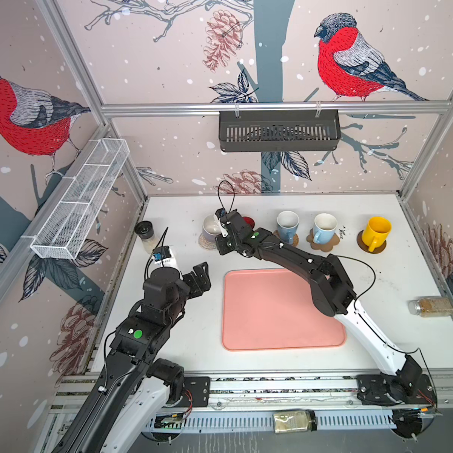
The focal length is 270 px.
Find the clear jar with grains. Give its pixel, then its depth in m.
(424, 306), 0.855 m
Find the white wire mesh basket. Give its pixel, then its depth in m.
(57, 239), 0.703 m
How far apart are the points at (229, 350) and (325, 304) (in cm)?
36.6
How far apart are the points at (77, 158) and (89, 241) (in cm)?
27.2
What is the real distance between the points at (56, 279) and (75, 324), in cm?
16.7
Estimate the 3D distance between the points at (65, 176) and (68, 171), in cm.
2.0
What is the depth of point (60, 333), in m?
0.77
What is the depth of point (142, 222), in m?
0.98
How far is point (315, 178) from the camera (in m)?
1.23
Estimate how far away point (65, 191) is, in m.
0.75
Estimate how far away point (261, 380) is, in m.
0.78
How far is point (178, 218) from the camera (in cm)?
114.5
